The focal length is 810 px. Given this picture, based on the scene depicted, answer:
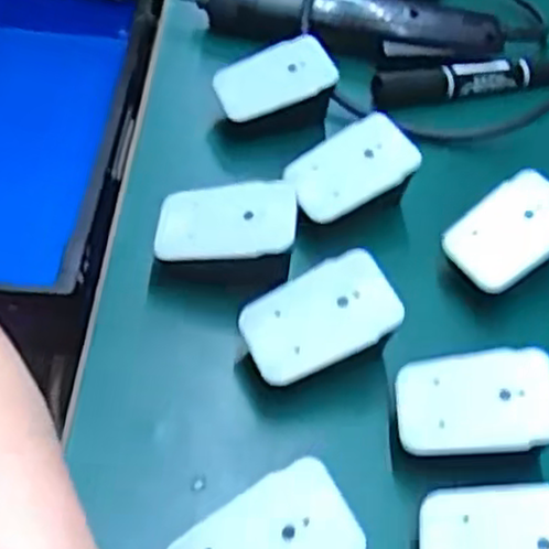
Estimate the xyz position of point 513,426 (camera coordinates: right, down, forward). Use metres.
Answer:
(0.101, 0.064, 0.341)

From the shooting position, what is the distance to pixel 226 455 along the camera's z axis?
1.180 feet

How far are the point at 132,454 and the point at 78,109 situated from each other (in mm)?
725

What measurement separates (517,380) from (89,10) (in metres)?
0.743

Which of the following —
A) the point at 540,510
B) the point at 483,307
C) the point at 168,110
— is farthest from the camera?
the point at 168,110

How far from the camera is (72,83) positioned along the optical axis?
98.6cm

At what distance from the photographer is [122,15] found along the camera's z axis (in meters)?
0.923

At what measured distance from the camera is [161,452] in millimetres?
363

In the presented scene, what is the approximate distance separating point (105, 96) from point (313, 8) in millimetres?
546

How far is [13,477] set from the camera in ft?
0.878

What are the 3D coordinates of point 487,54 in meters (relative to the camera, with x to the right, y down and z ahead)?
(0.142, -0.146, 0.521)

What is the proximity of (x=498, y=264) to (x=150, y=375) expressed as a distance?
0.593 ft

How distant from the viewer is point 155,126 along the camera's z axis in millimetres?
540

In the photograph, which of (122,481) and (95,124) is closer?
(122,481)

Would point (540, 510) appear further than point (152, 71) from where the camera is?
No

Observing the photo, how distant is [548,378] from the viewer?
34.6cm

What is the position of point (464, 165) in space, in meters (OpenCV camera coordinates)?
(0.116, -0.066, 0.482)

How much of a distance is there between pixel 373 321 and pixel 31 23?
73.9 centimetres

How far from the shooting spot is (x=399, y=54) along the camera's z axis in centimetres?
51.5

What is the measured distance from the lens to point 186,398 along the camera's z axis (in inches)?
14.87

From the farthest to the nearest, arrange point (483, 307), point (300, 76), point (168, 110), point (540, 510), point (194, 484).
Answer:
point (168, 110)
point (300, 76)
point (483, 307)
point (194, 484)
point (540, 510)

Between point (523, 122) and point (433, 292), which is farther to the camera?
point (523, 122)

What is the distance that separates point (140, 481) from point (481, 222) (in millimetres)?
207
